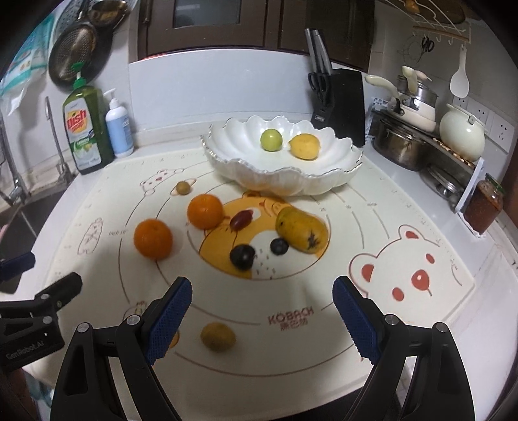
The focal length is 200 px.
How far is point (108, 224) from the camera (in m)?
0.242
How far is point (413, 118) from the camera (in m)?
0.387
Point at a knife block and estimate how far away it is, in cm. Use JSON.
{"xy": [343, 104], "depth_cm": 41.8}
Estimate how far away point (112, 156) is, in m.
0.395
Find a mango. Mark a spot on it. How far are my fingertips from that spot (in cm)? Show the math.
Where the fingertips would meet: at (263, 277), depth ≈ 12.9 cm
Mango: at (301, 233), depth ≈ 20.8 cm
Forward = object depth - fingertip depth = 20.8 - 12.9 = 7.9 cm
Right of the fingertips ≈ 4.1 cm
Down from the fingertips ≈ -2.5 cm
Distance = sqrt(forward^2 + right^2 + down^2) = sqrt(7.9^2 + 4.1^2 + (-2.5)^2) = 9.2 cm
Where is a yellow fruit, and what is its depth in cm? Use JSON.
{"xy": [304, 146], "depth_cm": 36.3}
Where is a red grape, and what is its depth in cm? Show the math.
Pixel: (241, 220)
Edges: (230, 227), (253, 212)
Size in the image = sqrt((253 - 230)^2 + (227 - 212)^2) = 27 px
Actual size ≈ 3.6 cm
Depth = focal length * actual size / size in the image = 200 * 3.6 / 27 = 26.7 cm
